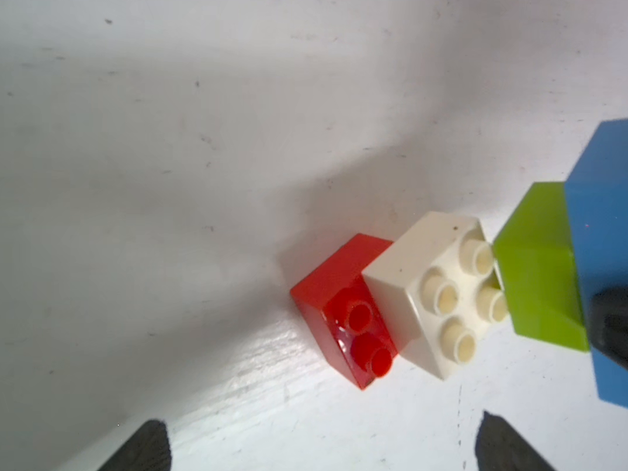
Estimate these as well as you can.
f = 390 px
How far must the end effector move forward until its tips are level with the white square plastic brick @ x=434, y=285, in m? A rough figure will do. 0.02
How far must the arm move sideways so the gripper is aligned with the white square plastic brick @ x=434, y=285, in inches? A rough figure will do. right 1
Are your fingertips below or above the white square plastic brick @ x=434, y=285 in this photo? below
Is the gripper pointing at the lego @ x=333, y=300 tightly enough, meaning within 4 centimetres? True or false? true
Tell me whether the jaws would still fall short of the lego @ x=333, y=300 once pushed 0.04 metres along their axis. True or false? false
